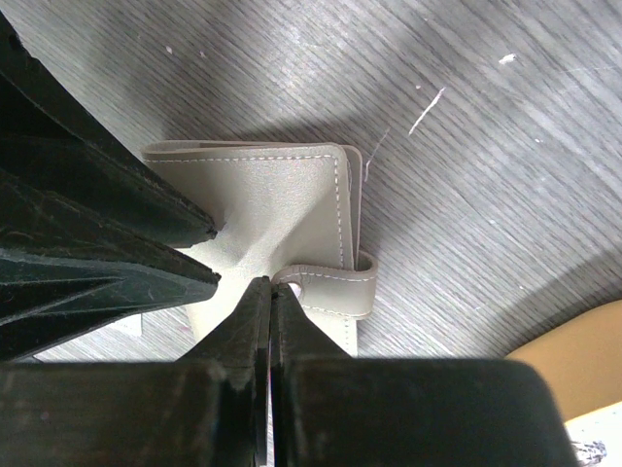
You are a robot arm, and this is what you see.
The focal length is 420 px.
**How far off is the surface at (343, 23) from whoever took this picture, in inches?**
4.8 inches.

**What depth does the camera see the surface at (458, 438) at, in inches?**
1.2 inches.

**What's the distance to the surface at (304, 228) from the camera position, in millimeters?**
141 millimeters.

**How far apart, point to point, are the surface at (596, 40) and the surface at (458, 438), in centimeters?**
12.3 centimeters.

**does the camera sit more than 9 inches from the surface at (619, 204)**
No.

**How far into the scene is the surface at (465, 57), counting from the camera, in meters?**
0.122 meters.

